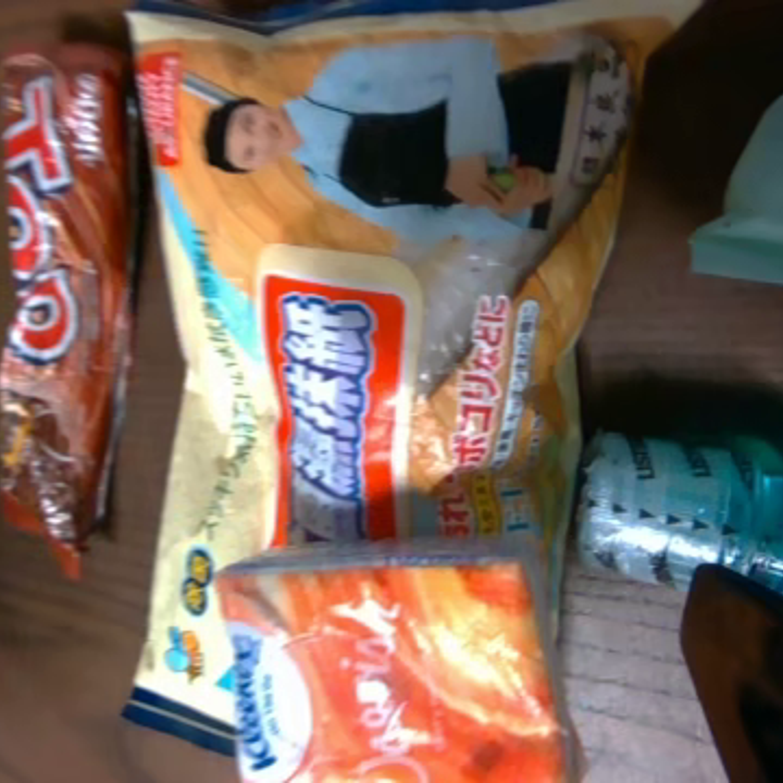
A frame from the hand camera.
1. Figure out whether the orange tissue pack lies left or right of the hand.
The orange tissue pack is positioned to the gripper's right.
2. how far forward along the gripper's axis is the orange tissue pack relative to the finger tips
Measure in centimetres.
The forward distance from the fingertips along the gripper's axis to the orange tissue pack is 3.4cm.
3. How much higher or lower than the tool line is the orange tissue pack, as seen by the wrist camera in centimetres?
The gripper's vertical error to the orange tissue pack, expressed in its own frame, is 4.2cm down.
